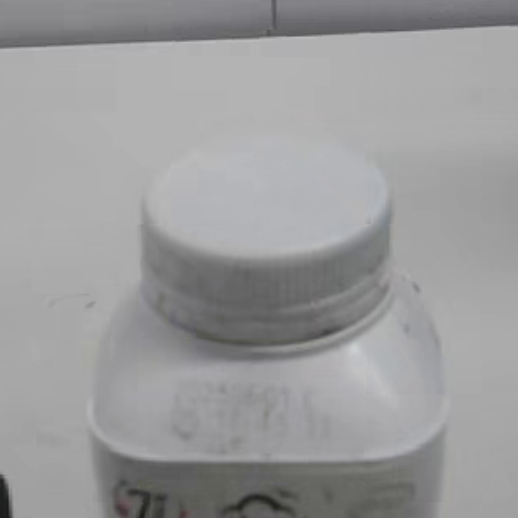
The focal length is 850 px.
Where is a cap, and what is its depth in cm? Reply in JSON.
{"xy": [265, 228], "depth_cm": 12.3}
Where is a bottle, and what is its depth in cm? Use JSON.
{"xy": [268, 407], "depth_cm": 12.5}
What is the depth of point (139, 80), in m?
0.53
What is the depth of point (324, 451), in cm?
12.4
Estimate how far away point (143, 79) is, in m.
0.54
